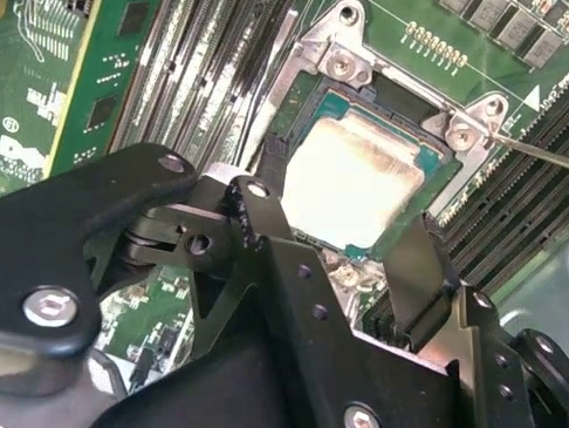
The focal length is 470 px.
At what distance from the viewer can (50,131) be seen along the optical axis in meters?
0.166

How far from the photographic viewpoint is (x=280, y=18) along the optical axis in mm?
138

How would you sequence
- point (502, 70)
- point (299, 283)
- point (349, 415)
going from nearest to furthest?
point (349, 415) → point (299, 283) → point (502, 70)

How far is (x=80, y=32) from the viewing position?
0.481 feet

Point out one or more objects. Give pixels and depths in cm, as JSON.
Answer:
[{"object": "cpu", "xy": [352, 179], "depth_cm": 15.8}]

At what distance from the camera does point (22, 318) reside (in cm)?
5.8

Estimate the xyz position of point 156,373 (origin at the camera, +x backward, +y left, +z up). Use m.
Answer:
(-0.235, 0.064, -0.080)

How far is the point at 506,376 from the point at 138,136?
0.132m

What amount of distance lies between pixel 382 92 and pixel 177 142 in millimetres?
71

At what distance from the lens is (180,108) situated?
155 millimetres

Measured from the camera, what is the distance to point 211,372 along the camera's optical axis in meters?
0.066

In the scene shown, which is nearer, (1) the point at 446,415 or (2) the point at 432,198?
(1) the point at 446,415

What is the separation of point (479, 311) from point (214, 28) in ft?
0.357

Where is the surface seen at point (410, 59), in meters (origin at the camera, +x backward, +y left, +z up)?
(-0.142, -0.039, 0.048)

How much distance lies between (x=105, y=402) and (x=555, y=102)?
0.152 m

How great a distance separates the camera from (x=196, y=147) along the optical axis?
16.3 cm

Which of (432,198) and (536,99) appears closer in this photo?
(536,99)

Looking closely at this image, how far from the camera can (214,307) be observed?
0.336 feet
